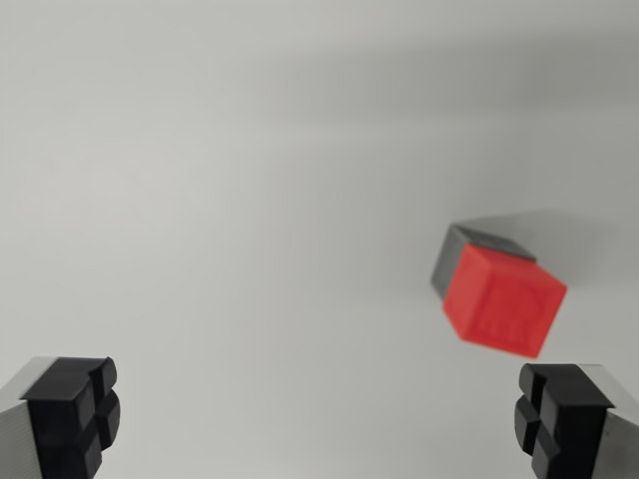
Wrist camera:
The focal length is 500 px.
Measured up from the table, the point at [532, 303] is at 0.106 m.
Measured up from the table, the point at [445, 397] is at 0.000 m.
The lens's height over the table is 0.413 m.
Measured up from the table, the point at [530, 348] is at 0.107 m.
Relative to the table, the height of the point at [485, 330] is 0.106 m.
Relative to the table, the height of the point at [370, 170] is 0.000 m.
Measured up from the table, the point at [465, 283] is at 0.079 m.
